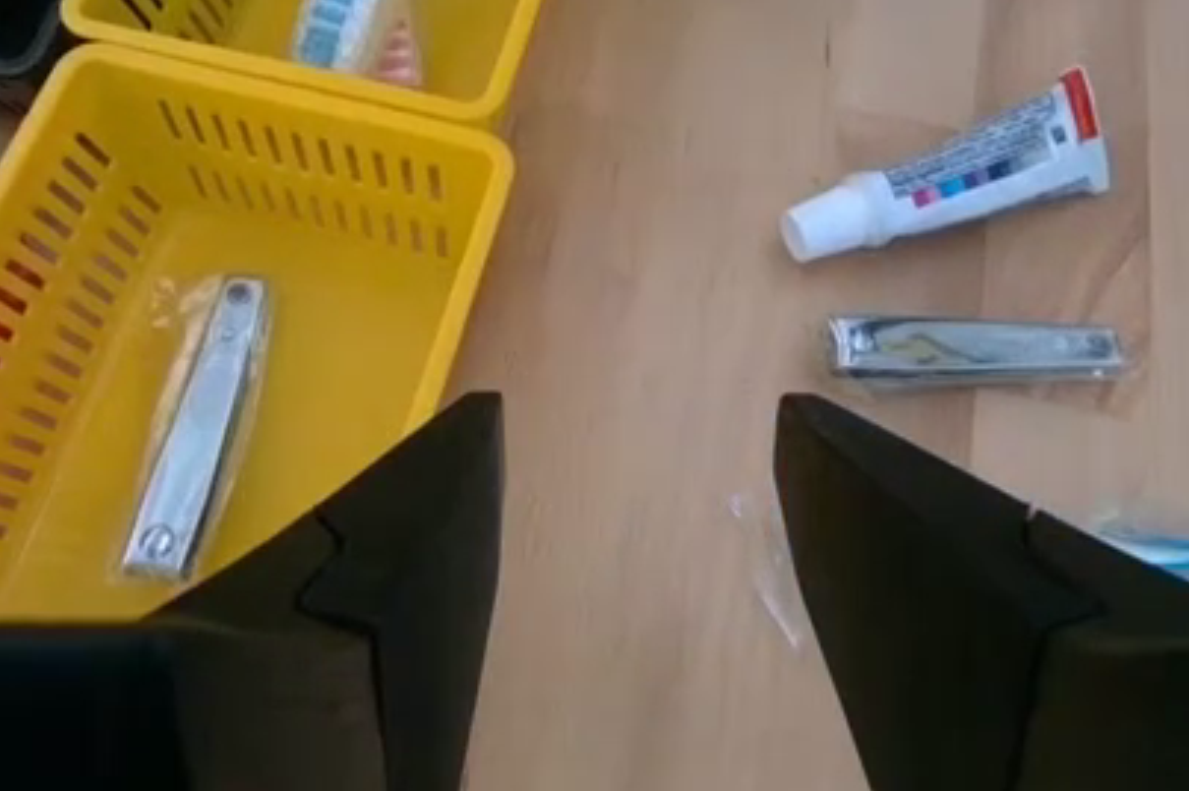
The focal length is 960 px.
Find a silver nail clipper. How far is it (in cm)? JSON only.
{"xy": [219, 385], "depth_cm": 24.3}
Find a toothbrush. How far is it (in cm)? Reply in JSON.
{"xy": [346, 16], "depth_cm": 25.4}
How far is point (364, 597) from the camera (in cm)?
6.3
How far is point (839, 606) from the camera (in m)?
0.088
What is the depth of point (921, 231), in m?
0.257
